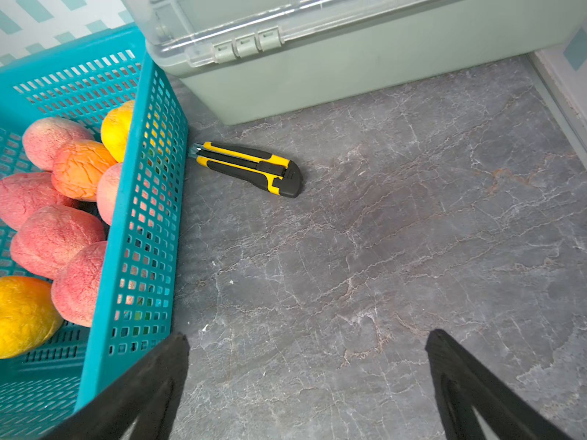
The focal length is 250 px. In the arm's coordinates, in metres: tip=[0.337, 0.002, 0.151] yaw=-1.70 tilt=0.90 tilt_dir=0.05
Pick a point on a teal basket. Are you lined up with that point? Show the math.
Teal basket: pixel (19, 395)
Spot straight below the gripper: (340, 340)
Error right in the picture ≈ -0.285 m
Error up in the picture ≈ -0.046 m
Picture right, in the arm's axes = (cos(yaw), sin(yaw)) = (cos(-1.70), sin(-1.70)) = (-0.129, -0.992)
Picture up, in the arm's axes = (-sin(yaw), cos(yaw)) = (0.992, -0.129)
Move = error right × picture right + error up × picture up = -0.285 × (-0.129, -0.992) + (-0.046) × (0.992, -0.129) = (-0.009, 0.289) m
Target = tip + move = (0.337, 0.002) + (-0.009, 0.289) = (0.328, 0.291) m
Distance to move = √((-0.009)² + 0.289²) = 0.289 m
Lined up (within 0.02 m)? 0.289 ≥ 0.02, so no
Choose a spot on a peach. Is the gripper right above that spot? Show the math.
Peach: pixel (60, 230)
Spot straight below the gripper: (340, 340)
Error right in the picture ≈ -0.270 m
Error up in the picture ≈ 0.090 m
Picture right, in the arm's axes = (cos(yaw), sin(yaw)) = (cos(-1.70), sin(-1.70)) = (-0.129, -0.992)
Picture up, in the arm's axes = (-sin(yaw), cos(yaw)) = (0.992, -0.129)
Move = error right × picture right + error up × picture up = -0.270 × (-0.129, -0.992) + 0.090 × (0.992, -0.129) = (0.124, 0.256) m
Target = tip + move = (0.337, 0.002) + (0.124, 0.256) = (0.461, 0.258) m
Distance to move = √(0.124² + 0.256²) = 0.284 m
Lined up (within 0.02 m)? 0.284 ≥ 0.02, so no
